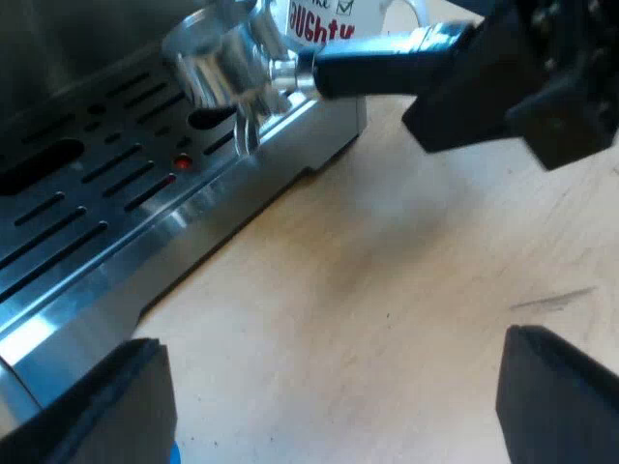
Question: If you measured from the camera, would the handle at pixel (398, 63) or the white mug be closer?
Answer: The handle

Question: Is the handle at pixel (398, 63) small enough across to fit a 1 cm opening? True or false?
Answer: False

